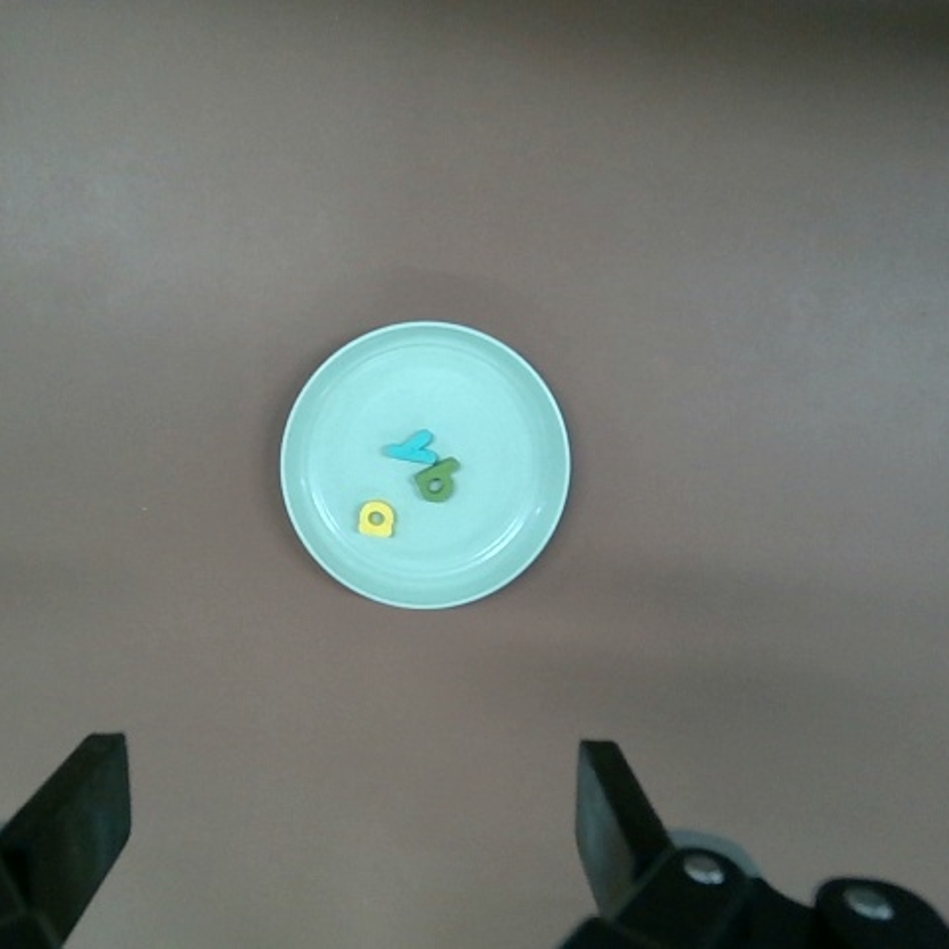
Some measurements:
**how far is the hand from the blue plate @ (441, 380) at the finger tips**
39.1 centimetres

